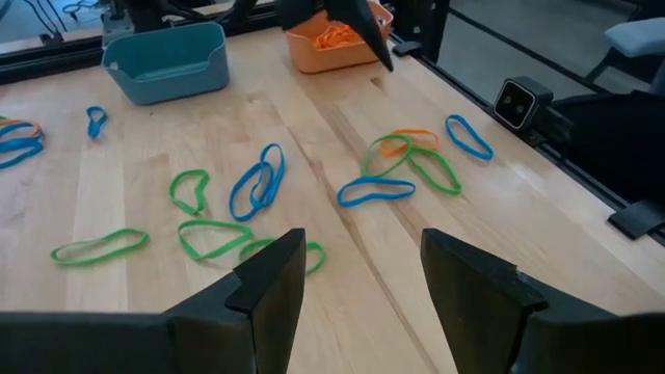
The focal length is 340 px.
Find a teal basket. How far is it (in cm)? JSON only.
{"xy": [164, 63], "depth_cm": 50.3}
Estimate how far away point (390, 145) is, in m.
0.378
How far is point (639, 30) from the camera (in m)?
0.600
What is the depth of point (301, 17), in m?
0.293
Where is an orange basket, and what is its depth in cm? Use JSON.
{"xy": [315, 60], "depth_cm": 47.5}
